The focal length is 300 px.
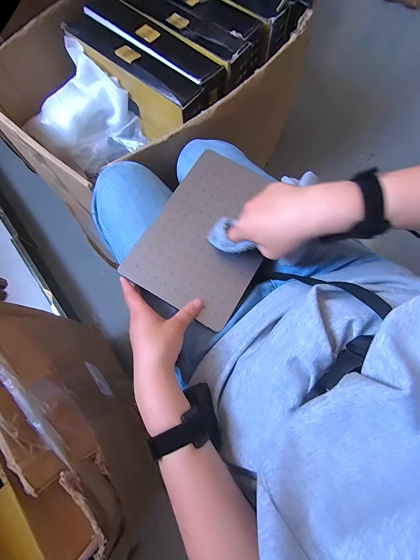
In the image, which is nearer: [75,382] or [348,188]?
[348,188]

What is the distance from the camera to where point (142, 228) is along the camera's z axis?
17.52 inches

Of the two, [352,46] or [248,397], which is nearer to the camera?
[248,397]

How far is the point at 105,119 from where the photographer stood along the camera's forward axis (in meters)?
0.699

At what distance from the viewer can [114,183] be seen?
46.3cm

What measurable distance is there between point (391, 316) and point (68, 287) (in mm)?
876

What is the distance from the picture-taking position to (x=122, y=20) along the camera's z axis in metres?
0.632

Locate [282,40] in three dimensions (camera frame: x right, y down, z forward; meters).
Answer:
(0.171, -0.565, 0.697)

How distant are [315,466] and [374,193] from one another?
0.246 metres

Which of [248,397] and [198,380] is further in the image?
[198,380]

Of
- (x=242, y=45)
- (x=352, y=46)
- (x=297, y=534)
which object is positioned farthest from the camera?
(x=352, y=46)

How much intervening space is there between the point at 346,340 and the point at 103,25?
2.579ft

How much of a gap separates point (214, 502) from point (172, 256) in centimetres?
28.6

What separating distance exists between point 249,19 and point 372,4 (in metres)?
1.040

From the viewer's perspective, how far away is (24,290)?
0.788 m

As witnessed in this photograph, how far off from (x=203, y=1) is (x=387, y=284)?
0.716m

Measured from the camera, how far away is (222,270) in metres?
0.421

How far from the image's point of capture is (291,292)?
1.241ft

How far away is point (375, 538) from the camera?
0.508 ft

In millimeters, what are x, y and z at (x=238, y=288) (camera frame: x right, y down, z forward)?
(40, 11, 416)

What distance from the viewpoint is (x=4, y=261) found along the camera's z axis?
2.674 ft

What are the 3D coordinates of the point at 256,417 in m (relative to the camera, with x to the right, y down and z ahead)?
(0.049, 0.144, 0.315)

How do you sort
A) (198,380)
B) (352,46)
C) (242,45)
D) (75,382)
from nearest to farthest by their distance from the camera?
(198,380), (75,382), (242,45), (352,46)
